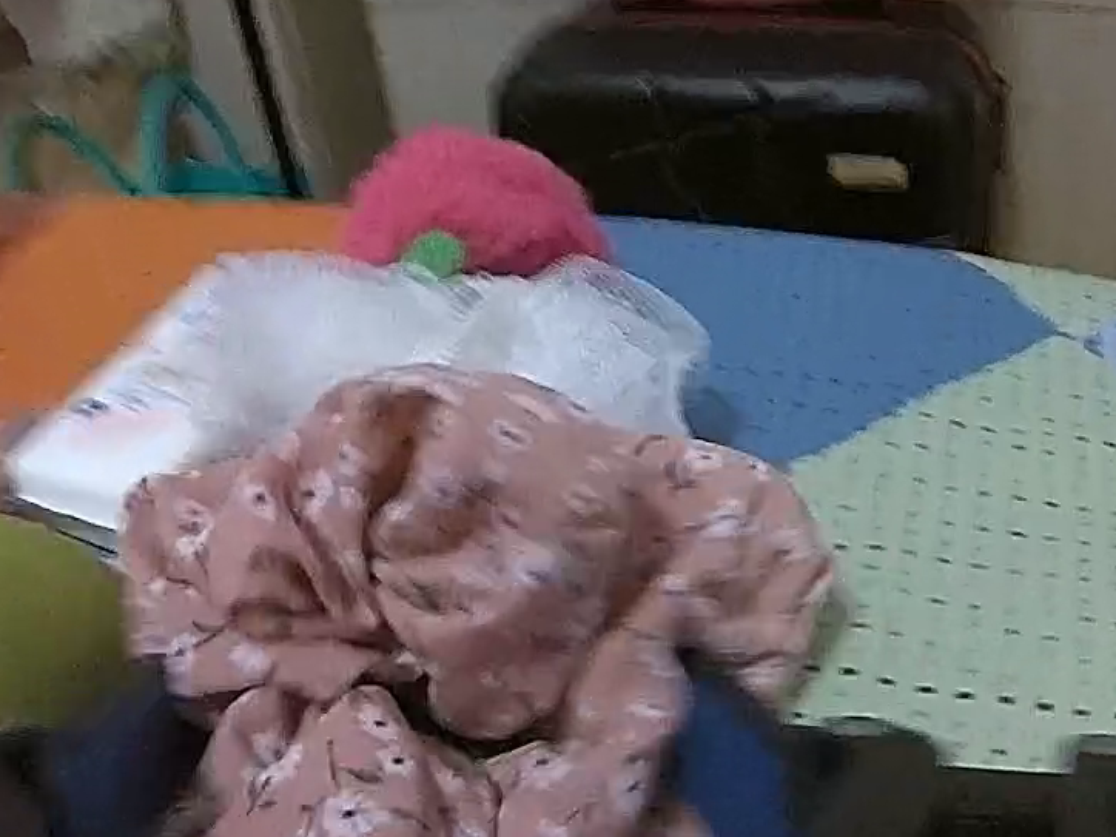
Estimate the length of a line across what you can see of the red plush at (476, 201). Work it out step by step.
Physical size ≈ 4.9 cm
Edges: (353, 191), (593, 212)
Apparent size = √((593 - 353)² + (212 - 191)²) = 241 px
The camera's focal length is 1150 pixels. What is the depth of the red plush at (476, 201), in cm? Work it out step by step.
Depth = focal length × physical size / apparent size = 1150 × 4.9 / 241 = 23.4 cm
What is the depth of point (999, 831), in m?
0.077
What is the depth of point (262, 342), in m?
0.192
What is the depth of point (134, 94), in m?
1.219
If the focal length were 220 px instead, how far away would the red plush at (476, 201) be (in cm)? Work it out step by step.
Depth = focal length × physical size / apparent size = 220 × 4.9 / 241 = 4.5 cm
